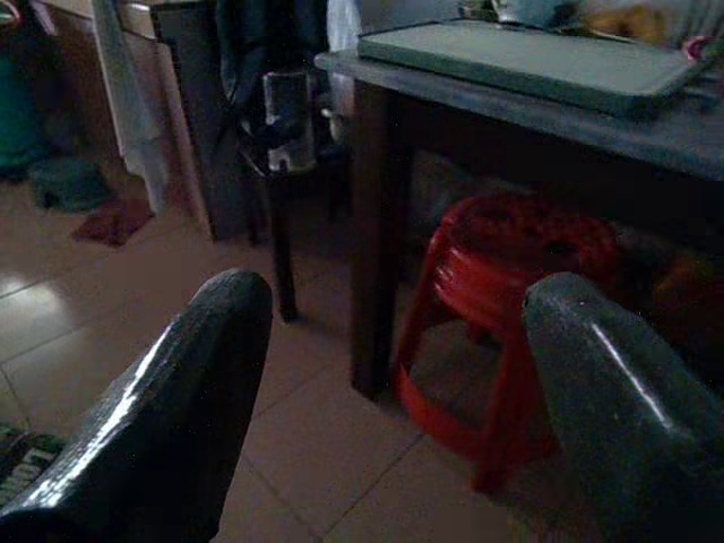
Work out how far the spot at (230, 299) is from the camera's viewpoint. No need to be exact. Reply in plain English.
8 centimetres from the camera.
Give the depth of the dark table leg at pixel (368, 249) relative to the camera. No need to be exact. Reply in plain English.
It's roughly 74 centimetres from the lens.
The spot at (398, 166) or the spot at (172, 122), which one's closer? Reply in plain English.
The spot at (398, 166) is nearer.
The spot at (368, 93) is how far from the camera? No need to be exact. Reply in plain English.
Roughly 57 centimetres from the viewpoint.
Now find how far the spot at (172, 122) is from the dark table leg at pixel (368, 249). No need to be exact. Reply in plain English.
Estimated: 76 centimetres.
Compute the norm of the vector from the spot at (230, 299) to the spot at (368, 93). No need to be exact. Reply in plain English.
My estimate is 54 centimetres.
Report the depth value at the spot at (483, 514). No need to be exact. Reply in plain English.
77 centimetres from the camera.
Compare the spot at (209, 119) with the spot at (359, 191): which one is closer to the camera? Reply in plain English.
That's the spot at (359, 191).
